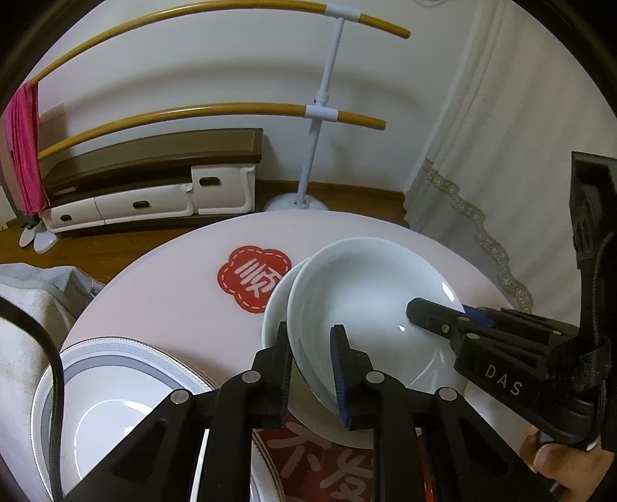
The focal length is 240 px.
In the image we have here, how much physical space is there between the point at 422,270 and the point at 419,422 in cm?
10.5

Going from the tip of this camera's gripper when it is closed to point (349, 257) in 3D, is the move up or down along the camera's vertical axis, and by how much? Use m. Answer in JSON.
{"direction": "up", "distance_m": 0.043}

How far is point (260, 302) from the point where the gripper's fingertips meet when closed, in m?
0.09

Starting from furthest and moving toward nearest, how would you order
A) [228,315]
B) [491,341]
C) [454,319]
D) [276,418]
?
[228,315] → [454,319] → [491,341] → [276,418]

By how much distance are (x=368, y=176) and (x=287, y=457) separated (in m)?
1.58

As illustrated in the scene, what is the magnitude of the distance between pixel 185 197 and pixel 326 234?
0.97 meters

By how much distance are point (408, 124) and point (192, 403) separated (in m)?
1.55

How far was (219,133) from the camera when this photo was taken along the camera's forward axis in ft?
3.22

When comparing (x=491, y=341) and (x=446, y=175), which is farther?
(x=446, y=175)

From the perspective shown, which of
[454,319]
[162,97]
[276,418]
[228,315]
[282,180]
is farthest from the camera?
[282,180]

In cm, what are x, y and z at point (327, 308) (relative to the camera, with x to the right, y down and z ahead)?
(1.1, 2.3, 14.4)

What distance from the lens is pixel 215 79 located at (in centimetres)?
80.4

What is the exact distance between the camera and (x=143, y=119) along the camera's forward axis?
623 millimetres

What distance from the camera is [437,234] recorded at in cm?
117.1

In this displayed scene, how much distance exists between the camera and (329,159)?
133.2cm

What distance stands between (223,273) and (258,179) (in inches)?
50.58

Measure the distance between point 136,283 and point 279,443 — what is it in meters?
0.19

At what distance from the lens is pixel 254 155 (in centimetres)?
88.4

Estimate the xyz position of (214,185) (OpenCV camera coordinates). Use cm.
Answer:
(-42.4, -38.1, 96.0)

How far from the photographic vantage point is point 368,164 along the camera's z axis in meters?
1.38

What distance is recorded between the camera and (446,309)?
12.7 centimetres

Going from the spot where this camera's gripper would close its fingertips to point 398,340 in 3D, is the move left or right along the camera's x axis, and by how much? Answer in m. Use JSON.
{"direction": "right", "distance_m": 0.060}

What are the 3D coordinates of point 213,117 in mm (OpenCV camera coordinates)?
(-496, -789, 975)

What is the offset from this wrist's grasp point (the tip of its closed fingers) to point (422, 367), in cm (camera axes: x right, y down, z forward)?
(7.2, 2.7, 0.1)

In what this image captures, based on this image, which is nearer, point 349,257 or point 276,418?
point 276,418

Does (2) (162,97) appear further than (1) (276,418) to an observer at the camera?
Yes

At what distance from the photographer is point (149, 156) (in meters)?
0.81
